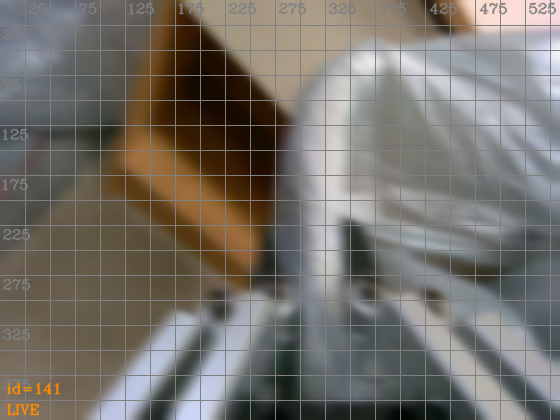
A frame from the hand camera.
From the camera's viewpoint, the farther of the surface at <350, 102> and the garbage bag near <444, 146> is the garbage bag near <444, 146>.
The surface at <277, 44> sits 0.28 m from the camera.
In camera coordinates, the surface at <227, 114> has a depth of 0.59 m.
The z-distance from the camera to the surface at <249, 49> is 0.29 m.
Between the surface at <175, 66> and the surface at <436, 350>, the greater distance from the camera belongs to the surface at <175, 66>.
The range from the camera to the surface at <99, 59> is 0.40 m.
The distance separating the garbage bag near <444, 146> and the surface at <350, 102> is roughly 0.07 m.
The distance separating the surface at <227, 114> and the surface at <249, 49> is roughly 0.31 m.
